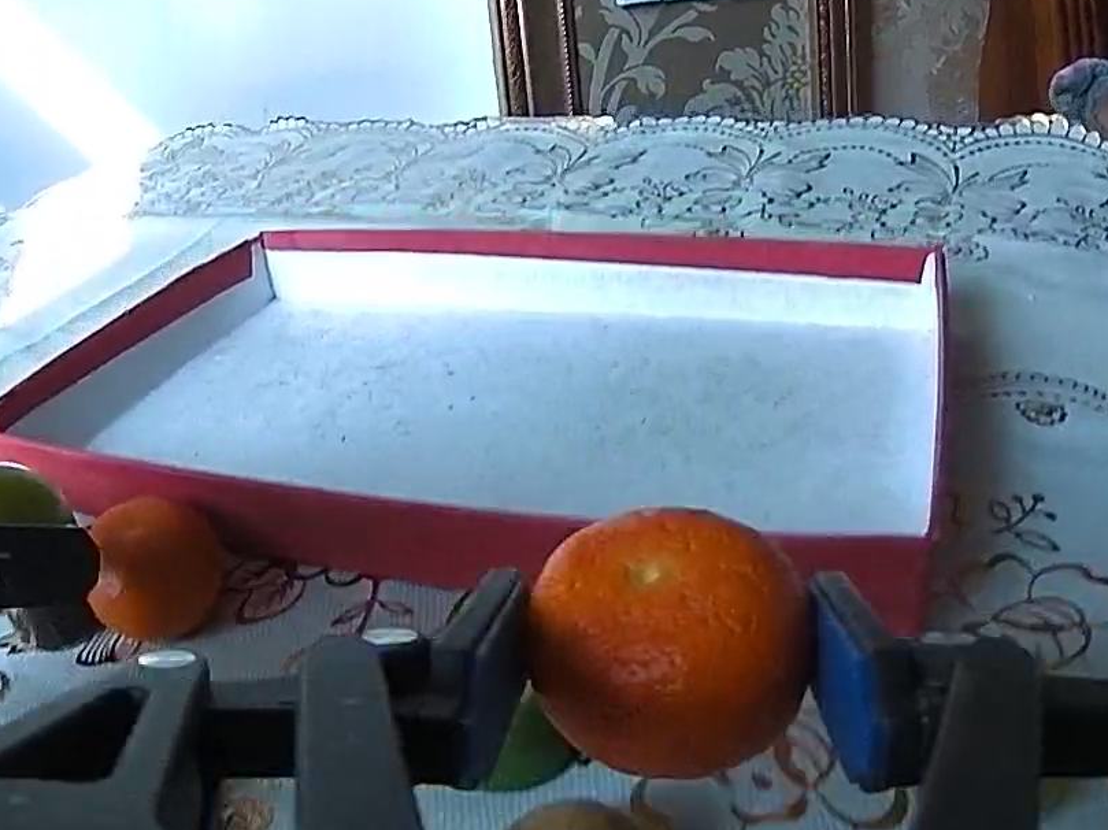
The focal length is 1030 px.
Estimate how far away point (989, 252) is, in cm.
45.9
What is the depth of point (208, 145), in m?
0.79
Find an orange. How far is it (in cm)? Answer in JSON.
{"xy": [673, 641], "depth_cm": 12.0}
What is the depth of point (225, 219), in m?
0.59
